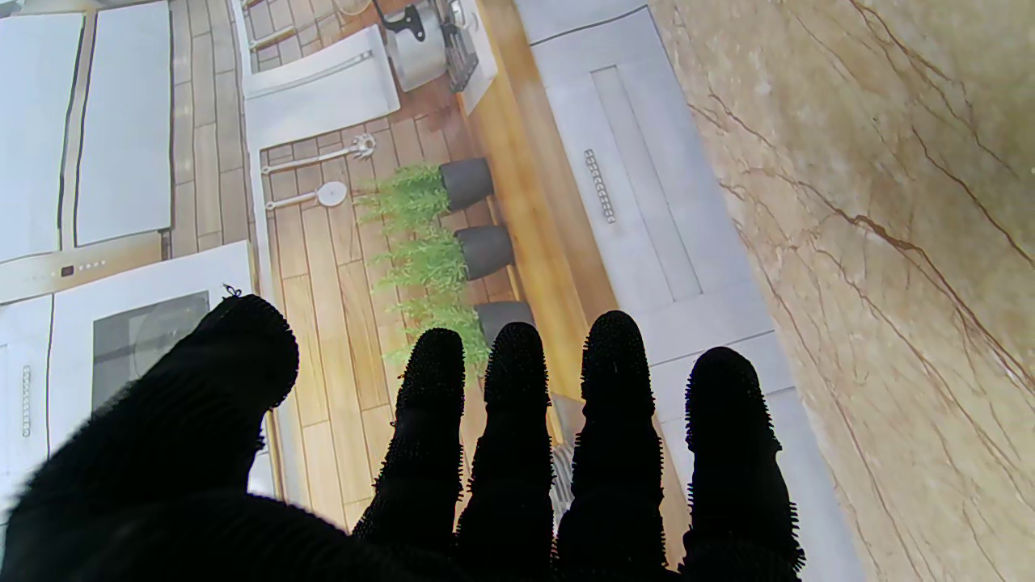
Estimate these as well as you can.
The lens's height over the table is 16 cm.
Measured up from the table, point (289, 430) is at 43 cm.
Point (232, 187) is 47 cm above the table.
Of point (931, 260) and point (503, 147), point (931, 260) is lower.
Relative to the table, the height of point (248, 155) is 45 cm.
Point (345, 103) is 33 cm above the table.
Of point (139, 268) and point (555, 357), point (139, 268) is higher.
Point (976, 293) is 0 cm above the table.
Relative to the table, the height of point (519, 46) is 13 cm.
